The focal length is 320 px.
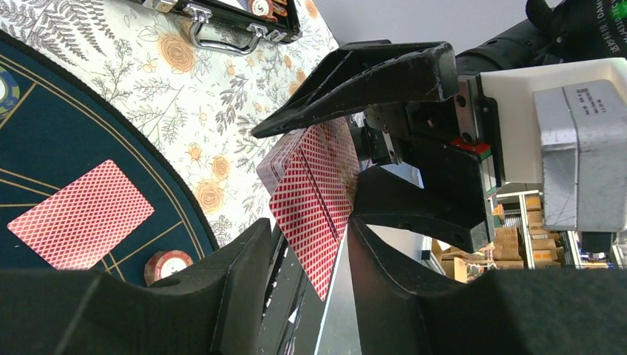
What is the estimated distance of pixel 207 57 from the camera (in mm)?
403

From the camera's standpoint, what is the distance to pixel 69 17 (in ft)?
0.929

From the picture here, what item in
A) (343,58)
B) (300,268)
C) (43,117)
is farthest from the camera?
(300,268)

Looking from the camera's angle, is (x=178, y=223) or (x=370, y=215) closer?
(x=370, y=215)

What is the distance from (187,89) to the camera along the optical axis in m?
0.372

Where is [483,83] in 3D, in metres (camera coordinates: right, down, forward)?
(0.077, -0.045, 0.144)

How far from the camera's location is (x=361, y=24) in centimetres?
72.5

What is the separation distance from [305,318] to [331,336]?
0.254 ft

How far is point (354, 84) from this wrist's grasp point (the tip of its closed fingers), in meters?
0.071

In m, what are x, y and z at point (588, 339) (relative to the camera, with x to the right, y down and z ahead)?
(0.026, 0.015, 0.030)

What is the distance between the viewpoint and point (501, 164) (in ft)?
0.515

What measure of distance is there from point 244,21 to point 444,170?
0.356m

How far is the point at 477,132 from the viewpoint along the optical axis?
0.503 feet

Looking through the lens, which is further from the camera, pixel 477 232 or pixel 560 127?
pixel 477 232

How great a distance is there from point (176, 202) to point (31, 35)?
0.182 meters

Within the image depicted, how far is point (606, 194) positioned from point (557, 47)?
10.8 cm

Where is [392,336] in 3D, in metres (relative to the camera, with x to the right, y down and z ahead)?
(0.015, 0.030, 0.061)

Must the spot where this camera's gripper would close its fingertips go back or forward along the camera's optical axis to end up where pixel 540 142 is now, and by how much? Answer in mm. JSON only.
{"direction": "back", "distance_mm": 45}

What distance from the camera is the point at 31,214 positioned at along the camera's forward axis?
0.236 metres

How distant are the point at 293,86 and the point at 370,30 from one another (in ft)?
1.030

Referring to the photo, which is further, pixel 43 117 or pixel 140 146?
pixel 140 146

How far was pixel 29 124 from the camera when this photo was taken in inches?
9.61

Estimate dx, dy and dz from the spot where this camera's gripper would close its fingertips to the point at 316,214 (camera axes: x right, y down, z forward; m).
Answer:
(0.003, -0.001, 0.019)

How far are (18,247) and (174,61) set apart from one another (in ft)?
0.774

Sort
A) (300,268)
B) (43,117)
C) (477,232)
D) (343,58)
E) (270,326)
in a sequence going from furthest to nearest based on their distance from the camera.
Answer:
(300,268)
(270,326)
(43,117)
(343,58)
(477,232)

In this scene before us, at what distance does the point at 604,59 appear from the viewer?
0.115 m

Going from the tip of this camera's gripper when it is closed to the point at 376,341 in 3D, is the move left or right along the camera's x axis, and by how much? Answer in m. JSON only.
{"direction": "right", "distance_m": 0.017}
